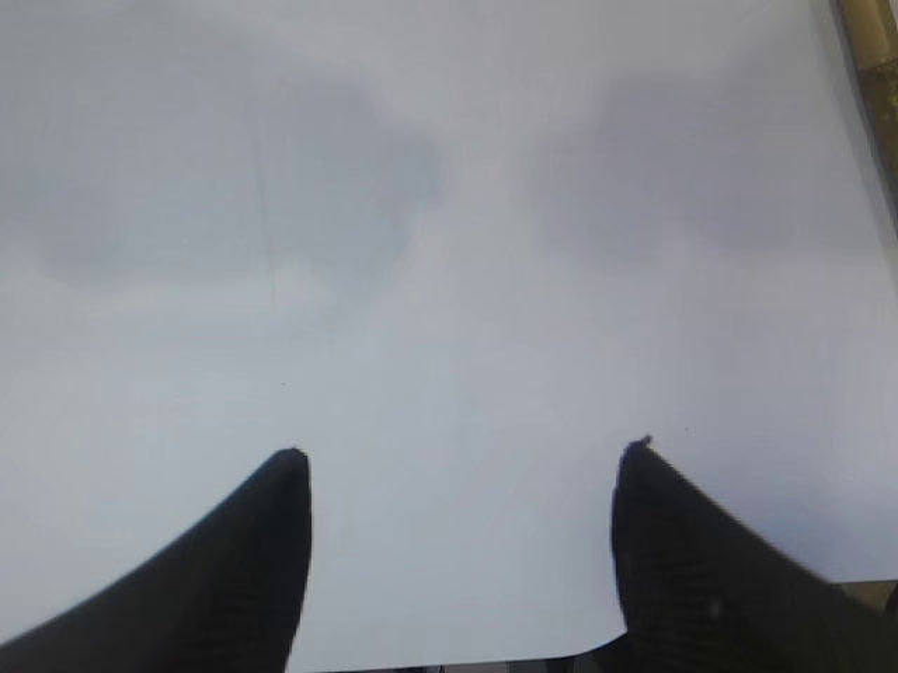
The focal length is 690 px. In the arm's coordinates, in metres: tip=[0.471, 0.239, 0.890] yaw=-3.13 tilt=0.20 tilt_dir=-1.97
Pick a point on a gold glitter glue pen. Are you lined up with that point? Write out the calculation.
Gold glitter glue pen: pixel (877, 63)
Going straight down, the gripper lands at: (429, 346)
Error right in the image ≈ 0.141 m
Error up in the image ≈ 0.092 m
Image right, in the arm's axes = (cos(yaw), sin(yaw)) = (cos(-3.13), sin(-3.13)) = (-1.000, -0.012)
Image up, in the arm's axes = (-sin(yaw), cos(yaw)) = (0.012, -1.000)
Move = error right · image right + error up · image up = 0.141 · (-1.000, -0.012) + 0.092 · (0.012, -1.000) = (-0.140, -0.094) m
Target = tip + move = (0.471, 0.239) + (-0.140, -0.094) = (0.331, 0.145) m
Length of the move = √((-0.140)² + (-0.094)²) = 0.169 m
Lined up (within 0.02 m)? 0.169 ≥ 0.02, so no
